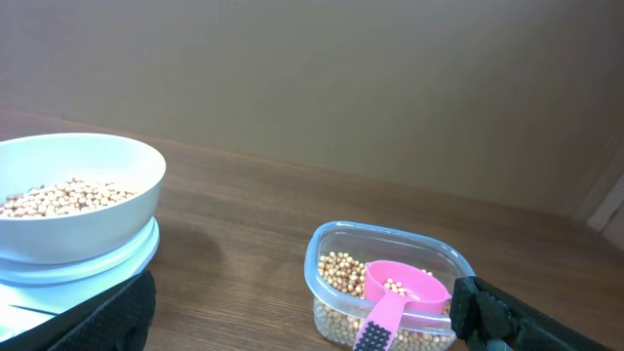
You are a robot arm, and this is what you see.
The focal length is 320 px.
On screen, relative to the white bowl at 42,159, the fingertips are lower.
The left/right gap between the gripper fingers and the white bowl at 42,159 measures 0.29m to the left.
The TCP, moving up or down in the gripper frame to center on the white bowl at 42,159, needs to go 0.05m down.
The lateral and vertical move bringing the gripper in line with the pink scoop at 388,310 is 0.06m to the right and 0.12m down.
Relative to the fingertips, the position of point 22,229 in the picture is higher.
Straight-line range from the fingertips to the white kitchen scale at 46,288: 0.28m.
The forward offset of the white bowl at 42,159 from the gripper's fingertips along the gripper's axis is 0.24m.
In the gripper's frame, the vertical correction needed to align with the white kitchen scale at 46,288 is 0.12m down.
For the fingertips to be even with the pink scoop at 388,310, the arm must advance 0.10m.
